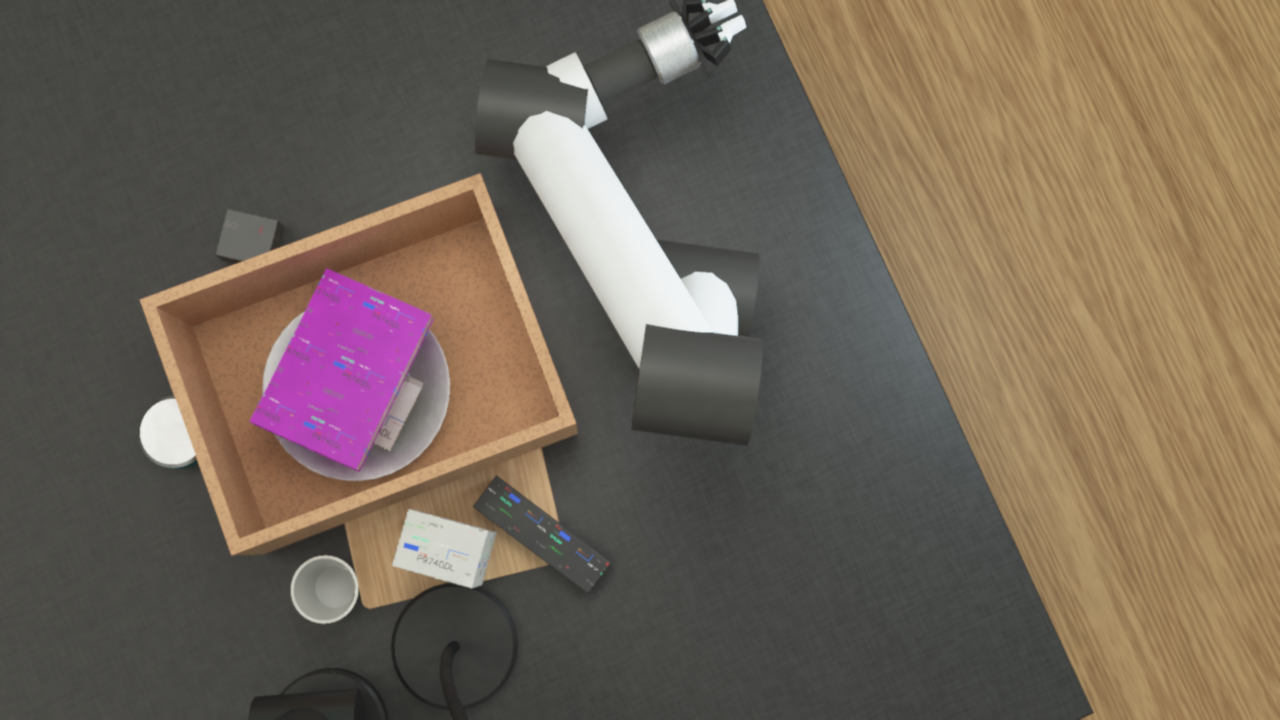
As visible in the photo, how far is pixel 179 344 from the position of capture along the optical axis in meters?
1.88

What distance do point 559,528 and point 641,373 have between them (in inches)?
16.56

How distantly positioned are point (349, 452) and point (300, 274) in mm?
231

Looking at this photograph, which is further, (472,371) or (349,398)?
(472,371)

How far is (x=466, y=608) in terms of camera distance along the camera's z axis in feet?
6.38

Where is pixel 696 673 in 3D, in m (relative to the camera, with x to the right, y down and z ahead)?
(0.067, 0.372, 1.963)

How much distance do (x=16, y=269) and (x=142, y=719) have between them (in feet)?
1.83

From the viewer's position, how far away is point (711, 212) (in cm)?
202.6

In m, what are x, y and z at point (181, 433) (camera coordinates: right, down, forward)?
(-0.538, 0.086, 1.945)

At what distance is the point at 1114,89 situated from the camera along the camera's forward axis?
2995 millimetres

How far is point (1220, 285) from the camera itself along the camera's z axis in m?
2.96

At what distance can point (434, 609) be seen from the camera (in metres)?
1.94

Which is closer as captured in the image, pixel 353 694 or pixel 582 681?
pixel 353 694

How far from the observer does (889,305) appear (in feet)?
6.62

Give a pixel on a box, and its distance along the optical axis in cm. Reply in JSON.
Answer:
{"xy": [542, 534], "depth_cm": 193.8}

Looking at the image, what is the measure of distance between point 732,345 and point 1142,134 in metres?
1.66

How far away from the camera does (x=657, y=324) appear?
161.9cm
